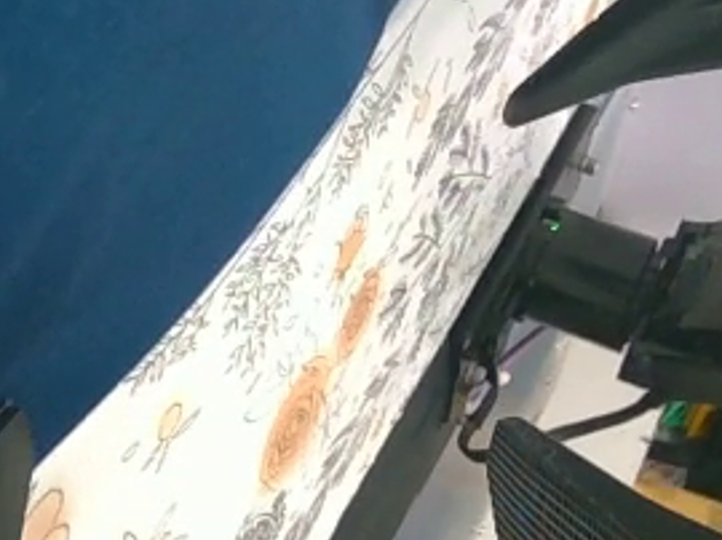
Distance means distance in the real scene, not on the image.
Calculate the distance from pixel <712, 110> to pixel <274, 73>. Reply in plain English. The segment joining pixel <712, 110> and pixel <274, 73> has a length of 67.5 centimetres.
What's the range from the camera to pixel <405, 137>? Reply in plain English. Measured from the camera, pixel <405, 137> is 29.8 centimetres away.
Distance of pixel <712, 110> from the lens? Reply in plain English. Pixel <712, 110> has a depth from the camera of 80.3 centimetres.
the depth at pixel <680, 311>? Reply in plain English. Relative to the camera, pixel <680, 311> sits at a depth of 50.9 centimetres.
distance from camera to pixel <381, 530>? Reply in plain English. The distance from the camera to pixel <381, 530> is 49.1 centimetres.
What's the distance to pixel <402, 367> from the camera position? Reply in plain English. Relative to the camera, pixel <402, 367> sits at a depth of 40.4 centimetres.
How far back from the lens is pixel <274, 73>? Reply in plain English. From the lens, pixel <274, 73> is about 19.1 centimetres away.
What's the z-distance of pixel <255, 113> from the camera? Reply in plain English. The depth of pixel <255, 113> is 19.0 centimetres.
